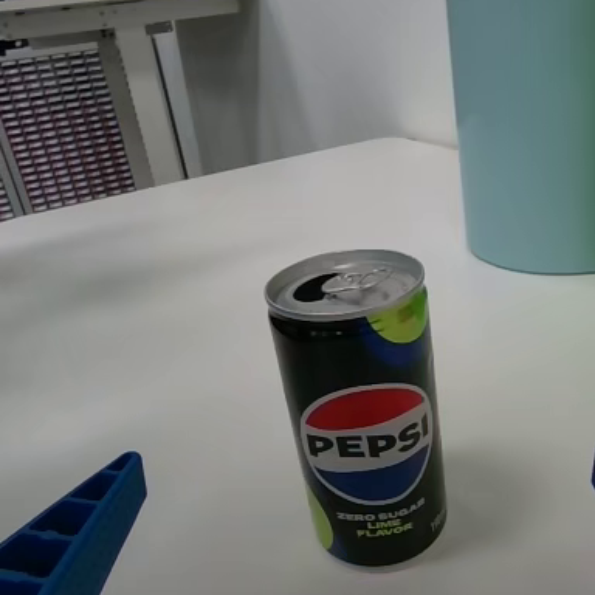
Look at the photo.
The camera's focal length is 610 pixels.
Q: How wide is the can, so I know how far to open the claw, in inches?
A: 1.9 in.
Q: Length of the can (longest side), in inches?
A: 4.3 in.
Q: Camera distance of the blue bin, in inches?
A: 14.2 in.
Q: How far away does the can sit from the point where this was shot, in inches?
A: 7.0 in.
